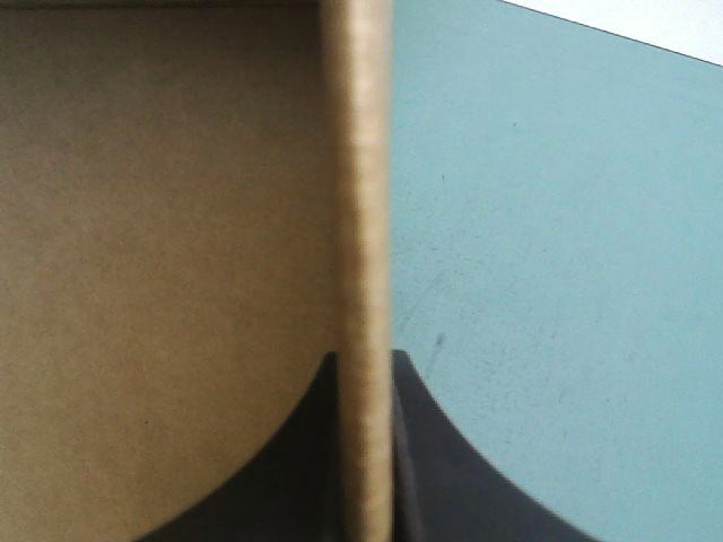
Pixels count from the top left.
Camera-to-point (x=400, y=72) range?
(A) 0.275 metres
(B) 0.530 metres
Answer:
B
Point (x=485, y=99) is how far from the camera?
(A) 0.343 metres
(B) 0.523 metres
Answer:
B
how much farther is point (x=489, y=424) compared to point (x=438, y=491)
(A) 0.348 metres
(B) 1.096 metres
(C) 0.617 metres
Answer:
A
